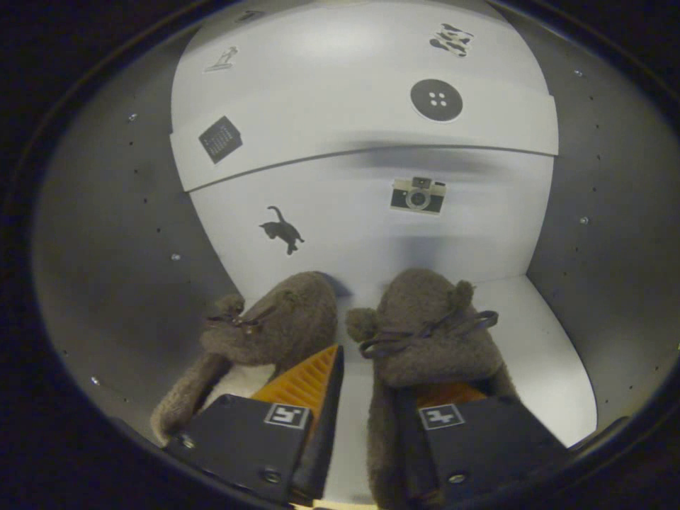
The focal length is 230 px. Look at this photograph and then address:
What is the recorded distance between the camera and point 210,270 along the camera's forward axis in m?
0.220

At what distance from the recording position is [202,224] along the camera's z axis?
0.206m

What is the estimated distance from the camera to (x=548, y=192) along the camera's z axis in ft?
0.439

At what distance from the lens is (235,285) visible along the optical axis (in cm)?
25.8

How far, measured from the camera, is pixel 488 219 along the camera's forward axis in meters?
0.165

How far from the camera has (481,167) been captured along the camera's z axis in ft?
0.452

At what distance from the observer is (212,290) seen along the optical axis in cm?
21.8

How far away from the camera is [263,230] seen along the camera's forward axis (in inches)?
7.92
